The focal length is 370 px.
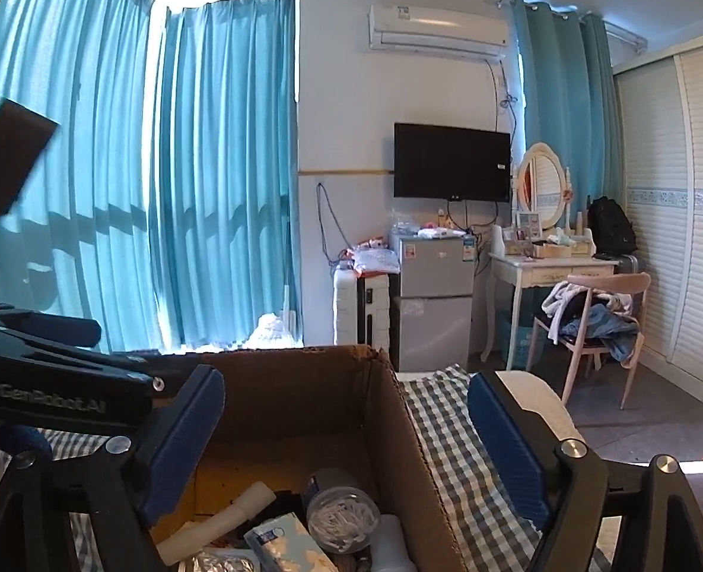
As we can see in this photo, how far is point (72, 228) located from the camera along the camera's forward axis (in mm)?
1226

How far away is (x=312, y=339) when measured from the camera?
227.9 cm

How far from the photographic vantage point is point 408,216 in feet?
6.889

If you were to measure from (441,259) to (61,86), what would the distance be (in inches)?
77.94

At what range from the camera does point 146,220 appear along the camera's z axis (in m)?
2.003

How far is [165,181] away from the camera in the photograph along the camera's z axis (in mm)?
2036

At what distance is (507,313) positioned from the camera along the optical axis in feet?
6.581

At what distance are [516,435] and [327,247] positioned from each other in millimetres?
2099

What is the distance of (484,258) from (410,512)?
6.638 ft

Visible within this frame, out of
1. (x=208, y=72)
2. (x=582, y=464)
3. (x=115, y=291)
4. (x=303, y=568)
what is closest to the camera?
(x=582, y=464)

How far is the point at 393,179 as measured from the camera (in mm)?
2071

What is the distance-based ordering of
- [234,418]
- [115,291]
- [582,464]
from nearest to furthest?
1. [582,464]
2. [234,418]
3. [115,291]

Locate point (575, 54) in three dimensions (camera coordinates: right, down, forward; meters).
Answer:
(1.576, -1.586, 1.827)

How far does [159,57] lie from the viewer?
1.818 meters

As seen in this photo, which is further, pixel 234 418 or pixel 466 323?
pixel 466 323

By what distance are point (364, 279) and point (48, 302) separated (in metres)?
1.418

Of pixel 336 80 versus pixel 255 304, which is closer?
pixel 336 80

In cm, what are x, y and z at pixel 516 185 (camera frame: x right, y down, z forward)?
(100.8, -60.6, 202.2)

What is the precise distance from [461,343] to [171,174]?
2.008m

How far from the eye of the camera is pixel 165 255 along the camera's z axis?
2135 millimetres

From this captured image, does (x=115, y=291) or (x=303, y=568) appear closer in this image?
(x=303, y=568)

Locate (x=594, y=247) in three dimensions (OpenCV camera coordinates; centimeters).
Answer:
(154.8, -23.0, 195.7)

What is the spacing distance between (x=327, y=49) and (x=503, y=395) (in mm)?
2315
